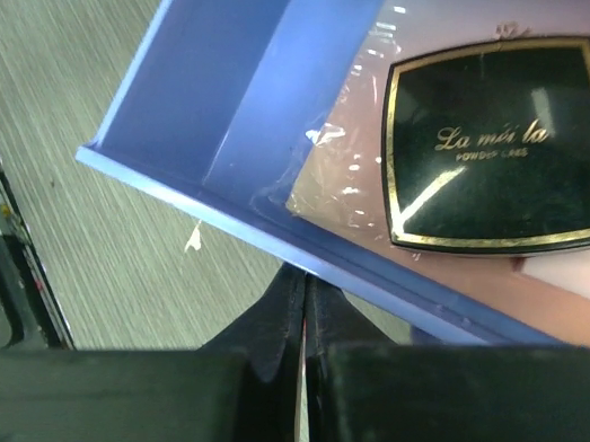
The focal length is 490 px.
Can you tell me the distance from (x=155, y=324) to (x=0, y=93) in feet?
0.641

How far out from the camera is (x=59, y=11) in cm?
33.3

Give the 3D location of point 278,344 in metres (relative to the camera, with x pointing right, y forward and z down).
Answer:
(-0.003, 0.083, 0.021)

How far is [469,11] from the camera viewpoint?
0.186 m

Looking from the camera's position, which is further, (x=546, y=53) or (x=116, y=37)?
(x=116, y=37)

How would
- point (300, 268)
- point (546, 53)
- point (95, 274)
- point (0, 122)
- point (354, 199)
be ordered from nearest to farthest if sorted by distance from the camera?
point (300, 268)
point (546, 53)
point (354, 199)
point (95, 274)
point (0, 122)

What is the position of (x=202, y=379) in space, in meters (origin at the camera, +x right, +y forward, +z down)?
(-0.006, 0.034, 0.011)

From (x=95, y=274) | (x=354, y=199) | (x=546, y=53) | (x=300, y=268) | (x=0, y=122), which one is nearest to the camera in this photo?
(x=300, y=268)

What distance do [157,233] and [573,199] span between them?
22.9 cm

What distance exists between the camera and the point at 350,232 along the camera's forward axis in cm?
18.7

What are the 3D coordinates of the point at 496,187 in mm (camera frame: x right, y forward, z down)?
(66, 157, -11)

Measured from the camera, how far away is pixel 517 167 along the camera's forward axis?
0.156 m

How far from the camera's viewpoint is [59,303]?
31.3 cm

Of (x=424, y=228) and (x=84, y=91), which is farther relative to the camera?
(x=84, y=91)

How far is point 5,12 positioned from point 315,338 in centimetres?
37.0

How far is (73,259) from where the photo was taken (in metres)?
0.313

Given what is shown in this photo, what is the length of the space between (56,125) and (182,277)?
135mm

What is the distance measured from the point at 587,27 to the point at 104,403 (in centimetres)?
20.3

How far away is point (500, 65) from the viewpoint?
16.2cm

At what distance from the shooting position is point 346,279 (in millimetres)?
125

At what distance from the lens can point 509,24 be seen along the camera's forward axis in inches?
7.13

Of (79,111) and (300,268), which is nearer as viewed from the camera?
(300,268)

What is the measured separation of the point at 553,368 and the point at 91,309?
0.312 metres
